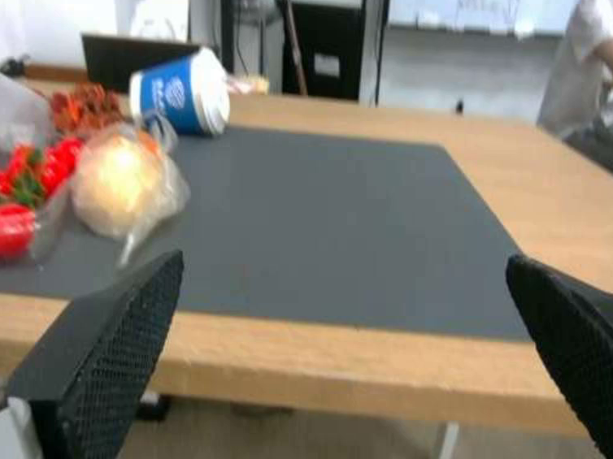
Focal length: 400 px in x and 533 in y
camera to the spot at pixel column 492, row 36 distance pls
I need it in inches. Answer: About 106.0in
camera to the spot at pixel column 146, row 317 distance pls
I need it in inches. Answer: About 3.6in
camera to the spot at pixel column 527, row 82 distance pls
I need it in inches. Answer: About 109.7in
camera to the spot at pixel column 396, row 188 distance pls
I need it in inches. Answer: About 17.6in
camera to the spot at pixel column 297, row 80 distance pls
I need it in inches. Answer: About 109.9in
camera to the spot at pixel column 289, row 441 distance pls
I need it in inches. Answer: About 43.6in
